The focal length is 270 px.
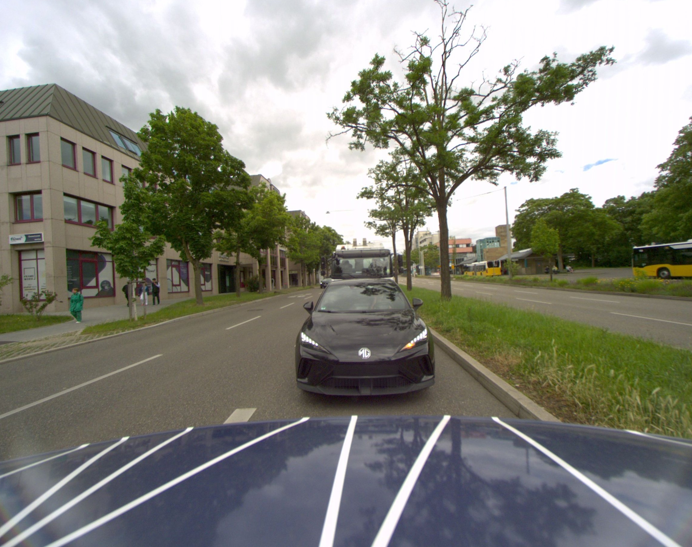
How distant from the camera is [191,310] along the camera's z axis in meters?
14.2

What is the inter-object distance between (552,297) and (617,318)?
8229 millimetres

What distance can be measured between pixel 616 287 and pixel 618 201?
55.2 metres

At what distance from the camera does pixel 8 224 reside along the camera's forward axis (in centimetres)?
1635

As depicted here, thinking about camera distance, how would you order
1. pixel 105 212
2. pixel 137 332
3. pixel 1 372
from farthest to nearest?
1. pixel 105 212
2. pixel 137 332
3. pixel 1 372

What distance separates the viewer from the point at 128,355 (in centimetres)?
672

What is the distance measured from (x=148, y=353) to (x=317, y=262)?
4073cm

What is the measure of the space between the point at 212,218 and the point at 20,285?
37.6ft

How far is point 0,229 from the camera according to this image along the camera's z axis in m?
16.4

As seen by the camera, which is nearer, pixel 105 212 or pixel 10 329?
pixel 10 329

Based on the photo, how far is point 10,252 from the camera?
16307 millimetres

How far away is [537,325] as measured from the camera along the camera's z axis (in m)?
6.68

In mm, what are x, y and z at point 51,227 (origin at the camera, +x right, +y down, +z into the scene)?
(-16471, -2527, 15980)

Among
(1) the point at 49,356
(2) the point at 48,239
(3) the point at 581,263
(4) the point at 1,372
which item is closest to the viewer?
(4) the point at 1,372

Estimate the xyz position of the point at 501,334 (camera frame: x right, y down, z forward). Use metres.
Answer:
(3.54, 1.40, 6.09)

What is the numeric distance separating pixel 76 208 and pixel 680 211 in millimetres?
46790

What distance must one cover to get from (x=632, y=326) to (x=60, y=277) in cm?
2575

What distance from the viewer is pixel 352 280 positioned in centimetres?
917

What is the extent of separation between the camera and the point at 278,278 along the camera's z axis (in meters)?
41.5

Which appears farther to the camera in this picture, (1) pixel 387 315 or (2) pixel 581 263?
(2) pixel 581 263

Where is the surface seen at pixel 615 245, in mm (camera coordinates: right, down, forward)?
(53559, -5560, 52744)

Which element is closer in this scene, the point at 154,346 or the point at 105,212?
the point at 154,346

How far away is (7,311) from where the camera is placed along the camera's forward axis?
16.2m
